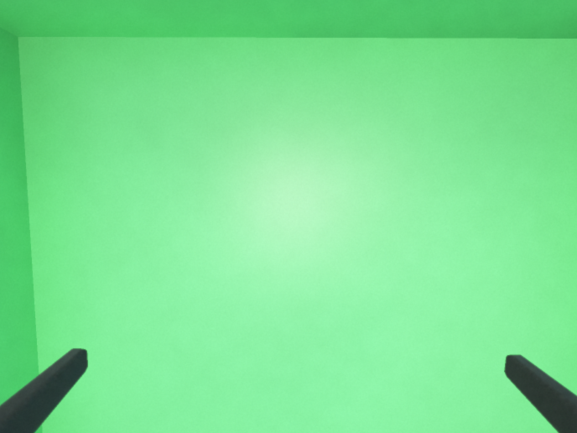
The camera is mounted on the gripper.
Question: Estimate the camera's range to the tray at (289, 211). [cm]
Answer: Estimated at 16.4 cm.

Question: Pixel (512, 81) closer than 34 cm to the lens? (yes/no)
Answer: yes

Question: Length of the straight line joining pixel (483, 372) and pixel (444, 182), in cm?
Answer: It's about 7.9 cm.

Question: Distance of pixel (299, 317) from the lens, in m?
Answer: Somewhere near 0.168 m.

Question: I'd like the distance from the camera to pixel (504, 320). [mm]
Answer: Around 169 mm.

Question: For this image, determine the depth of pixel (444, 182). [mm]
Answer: The camera is 163 mm from pixel (444, 182).

